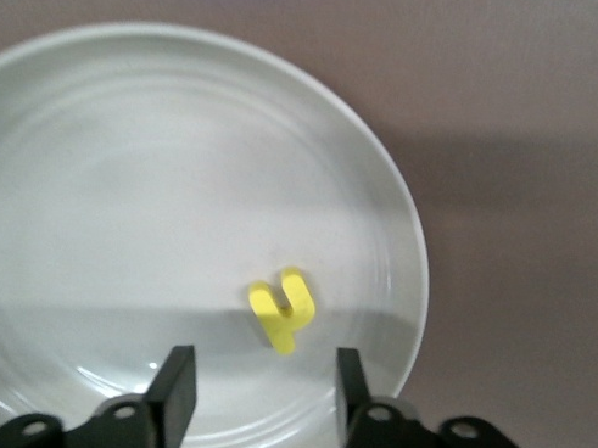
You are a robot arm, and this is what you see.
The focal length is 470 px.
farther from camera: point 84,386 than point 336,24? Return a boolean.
true
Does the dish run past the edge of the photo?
Yes, on the left side
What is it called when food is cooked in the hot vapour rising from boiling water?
Steaming
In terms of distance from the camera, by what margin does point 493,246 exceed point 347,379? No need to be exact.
7 centimetres
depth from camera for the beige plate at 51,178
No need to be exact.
18 centimetres
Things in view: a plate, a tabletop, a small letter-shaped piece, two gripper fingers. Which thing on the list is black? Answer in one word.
Fingers
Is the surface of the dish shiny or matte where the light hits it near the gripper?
Shiny, with bright reflections
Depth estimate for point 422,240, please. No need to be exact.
17 centimetres
